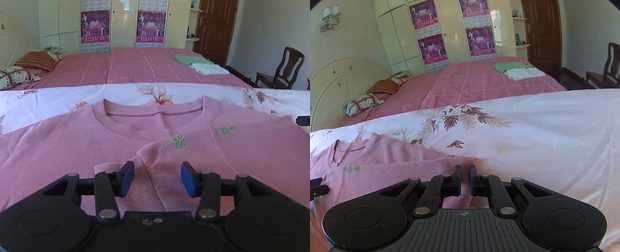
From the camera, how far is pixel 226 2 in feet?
7.473

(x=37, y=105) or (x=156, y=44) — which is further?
(x=156, y=44)

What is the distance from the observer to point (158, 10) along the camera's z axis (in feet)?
6.242

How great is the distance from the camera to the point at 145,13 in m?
1.895

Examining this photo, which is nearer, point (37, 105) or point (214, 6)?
point (37, 105)

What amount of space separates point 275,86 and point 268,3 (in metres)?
1.462

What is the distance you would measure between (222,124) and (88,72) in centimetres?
117.8

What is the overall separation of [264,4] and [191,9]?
131.4cm

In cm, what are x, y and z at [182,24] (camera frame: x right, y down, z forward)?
(38.3, -145.2, 209.0)

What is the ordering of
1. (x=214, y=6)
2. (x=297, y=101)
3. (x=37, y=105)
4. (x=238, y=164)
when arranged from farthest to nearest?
(x=214, y=6)
(x=297, y=101)
(x=37, y=105)
(x=238, y=164)

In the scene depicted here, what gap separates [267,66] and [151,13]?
1.968m

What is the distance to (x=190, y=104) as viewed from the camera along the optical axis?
0.914 ft

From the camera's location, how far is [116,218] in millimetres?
58

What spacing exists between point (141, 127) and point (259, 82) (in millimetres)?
2528

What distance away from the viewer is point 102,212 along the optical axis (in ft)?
0.199

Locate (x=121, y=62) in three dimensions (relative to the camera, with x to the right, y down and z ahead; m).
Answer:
(-0.261, -0.496, 1.241)

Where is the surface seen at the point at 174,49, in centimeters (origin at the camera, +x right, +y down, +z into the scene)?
(21.6, -87.1, 177.6)

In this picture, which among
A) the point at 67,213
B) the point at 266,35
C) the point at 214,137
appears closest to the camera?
the point at 67,213

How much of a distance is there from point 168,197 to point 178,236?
0.308 feet

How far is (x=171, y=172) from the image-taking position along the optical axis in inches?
6.23

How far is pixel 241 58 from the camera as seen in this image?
9.121 feet

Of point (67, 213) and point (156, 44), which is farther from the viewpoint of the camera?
point (156, 44)

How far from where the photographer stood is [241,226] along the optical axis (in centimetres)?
4.9
